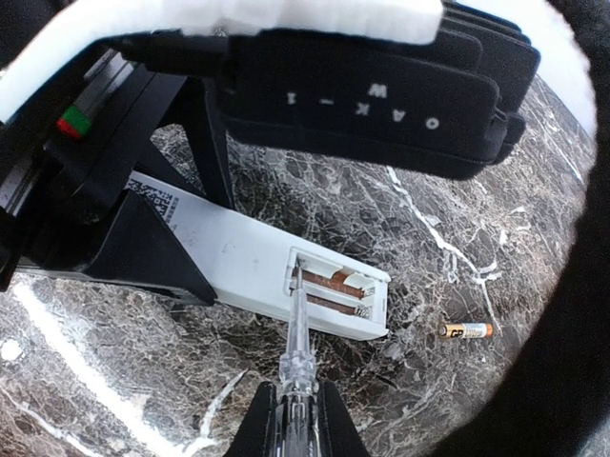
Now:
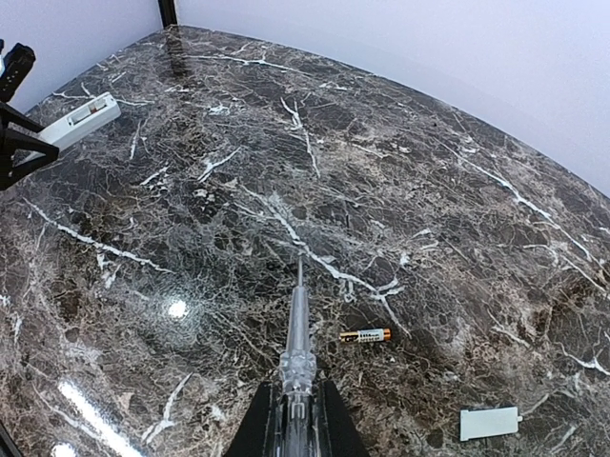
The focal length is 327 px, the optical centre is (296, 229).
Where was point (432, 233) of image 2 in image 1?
[526, 213]
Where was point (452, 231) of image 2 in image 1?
[541, 216]
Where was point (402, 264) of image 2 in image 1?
[501, 244]
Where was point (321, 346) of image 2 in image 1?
[420, 338]
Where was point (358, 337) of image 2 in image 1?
[464, 332]
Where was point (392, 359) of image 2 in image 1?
[483, 359]
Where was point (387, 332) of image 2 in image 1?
[489, 329]
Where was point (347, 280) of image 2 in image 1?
[451, 253]
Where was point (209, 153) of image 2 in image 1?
hidden
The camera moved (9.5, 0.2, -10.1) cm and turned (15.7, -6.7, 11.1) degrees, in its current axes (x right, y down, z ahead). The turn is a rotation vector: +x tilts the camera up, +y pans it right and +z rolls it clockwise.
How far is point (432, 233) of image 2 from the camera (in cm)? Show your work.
Same point in image 1: (526, 213)
Lens distortion: too large to triangulate
Depth ~ 32.3 cm
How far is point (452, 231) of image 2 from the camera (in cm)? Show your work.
Same point in image 1: (541, 216)
Lens distortion: too large to triangulate
Depth ~ 32.6 cm
